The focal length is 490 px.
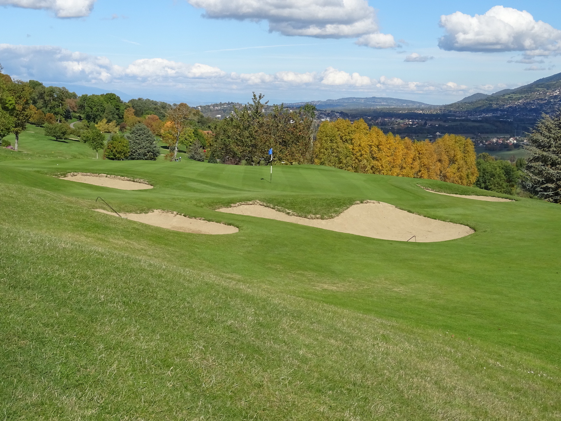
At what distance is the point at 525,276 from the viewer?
19.0 meters

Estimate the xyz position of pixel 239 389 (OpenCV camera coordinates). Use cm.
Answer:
(-58, 248, 679)

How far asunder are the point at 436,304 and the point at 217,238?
9554 mm

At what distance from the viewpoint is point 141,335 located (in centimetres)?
752

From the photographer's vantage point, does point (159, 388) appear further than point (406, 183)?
No

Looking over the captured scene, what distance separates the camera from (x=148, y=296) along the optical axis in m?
9.15

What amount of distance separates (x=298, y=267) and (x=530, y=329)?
812 cm

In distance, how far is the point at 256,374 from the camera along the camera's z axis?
7.25 metres

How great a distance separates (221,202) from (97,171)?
11.2 meters

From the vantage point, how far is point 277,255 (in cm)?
1975

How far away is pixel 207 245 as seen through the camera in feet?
64.4

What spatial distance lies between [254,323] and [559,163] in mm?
69413

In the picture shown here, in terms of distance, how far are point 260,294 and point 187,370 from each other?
4925 millimetres

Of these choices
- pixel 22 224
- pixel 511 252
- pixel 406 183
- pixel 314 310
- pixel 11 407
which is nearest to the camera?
pixel 11 407

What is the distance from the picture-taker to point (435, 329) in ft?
42.2

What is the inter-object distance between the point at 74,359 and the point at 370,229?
2560 centimetres

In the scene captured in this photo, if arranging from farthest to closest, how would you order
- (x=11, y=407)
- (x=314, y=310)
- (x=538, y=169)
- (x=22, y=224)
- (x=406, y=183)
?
(x=538, y=169) > (x=406, y=183) > (x=22, y=224) > (x=314, y=310) > (x=11, y=407)

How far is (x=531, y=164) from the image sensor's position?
68.1 m

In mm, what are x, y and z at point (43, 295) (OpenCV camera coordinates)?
(-3863, 1383, 7983)

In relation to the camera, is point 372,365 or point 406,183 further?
point 406,183

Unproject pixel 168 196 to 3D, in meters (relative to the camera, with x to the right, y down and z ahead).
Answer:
(-6.95, -0.85, 30.25)

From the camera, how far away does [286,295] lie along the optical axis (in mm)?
13500

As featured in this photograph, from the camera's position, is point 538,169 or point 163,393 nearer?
point 163,393
